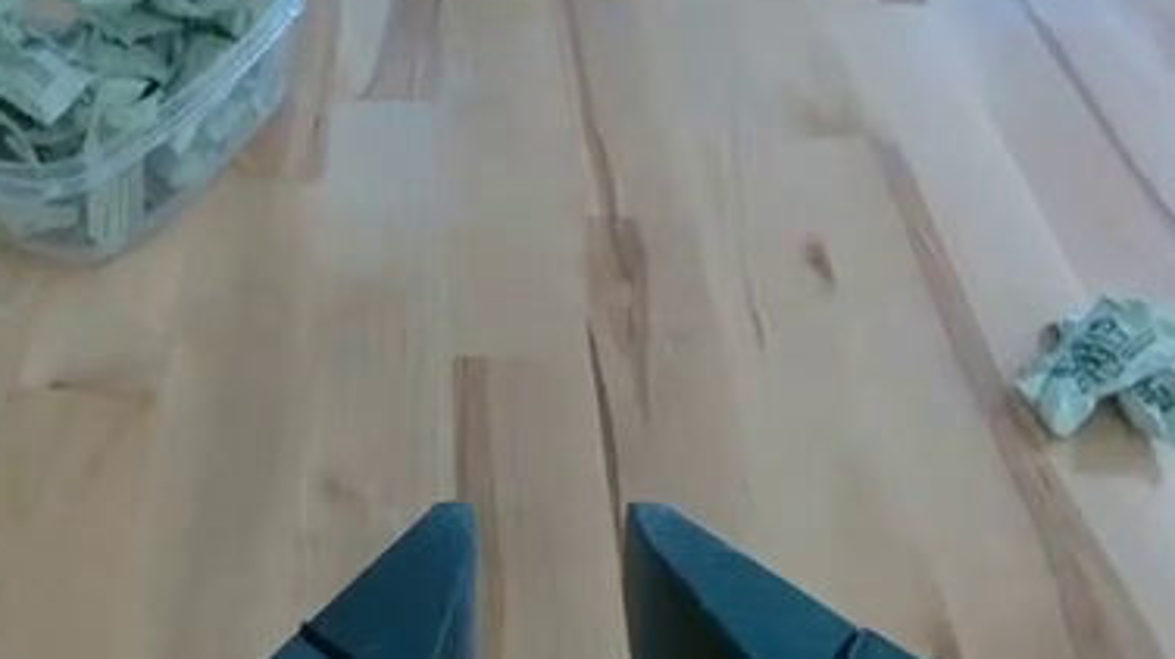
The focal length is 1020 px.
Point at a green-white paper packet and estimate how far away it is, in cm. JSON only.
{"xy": [1123, 341], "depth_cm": 31.2}
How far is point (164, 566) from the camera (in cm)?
26.8
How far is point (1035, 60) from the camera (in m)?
0.432
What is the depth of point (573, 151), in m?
0.379
